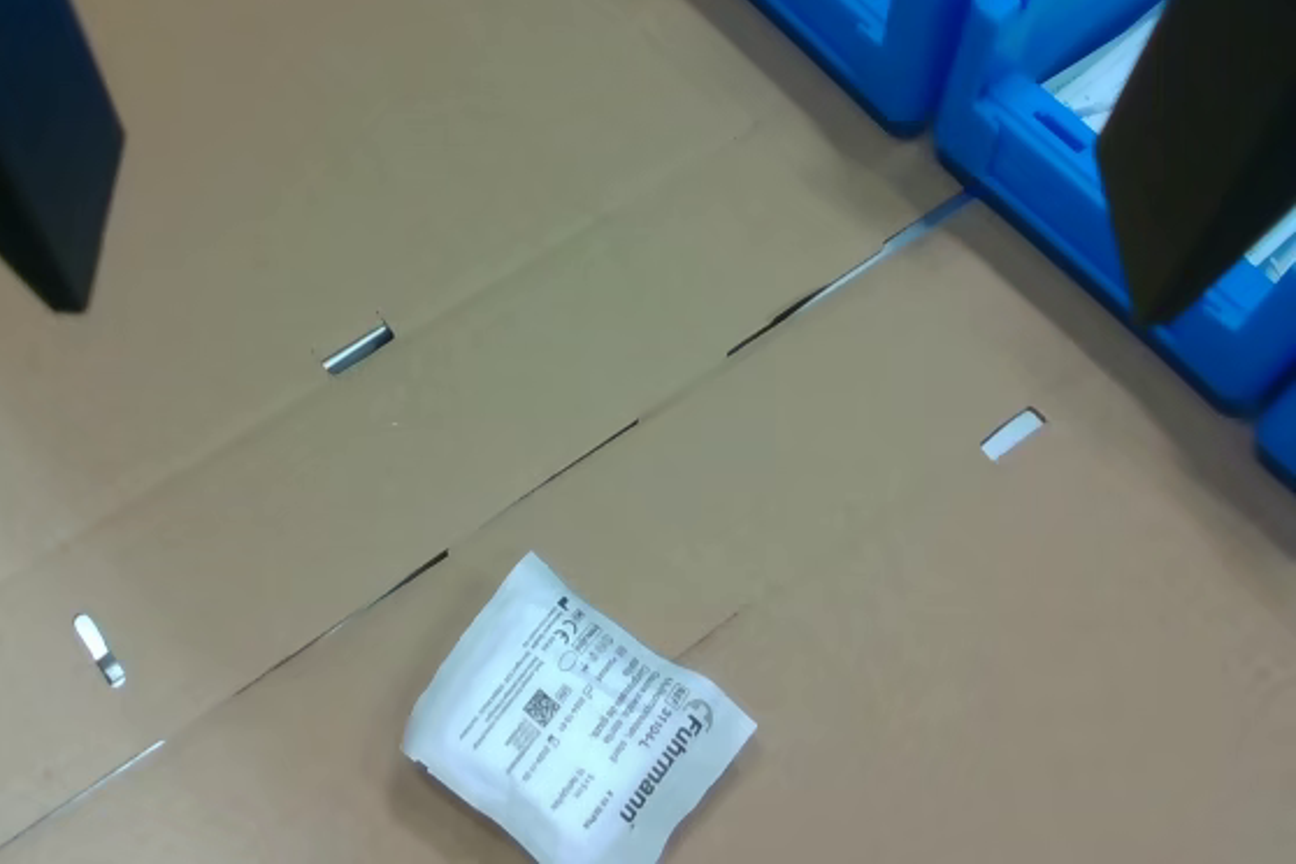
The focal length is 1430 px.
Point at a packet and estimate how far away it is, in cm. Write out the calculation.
Location: (577, 700)
Edge pixels: (457, 644), (686, 818)
Apparent size = √((686 - 457)² + (818 - 644)²) = 288 px
Actual size ≈ 8.2 cm
Distance = focal length × actual size / apparent size = 1430 × 8.2 / 288 = 40.7 cm
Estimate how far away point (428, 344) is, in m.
0.510
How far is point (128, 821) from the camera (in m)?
0.421
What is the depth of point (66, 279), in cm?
11.0
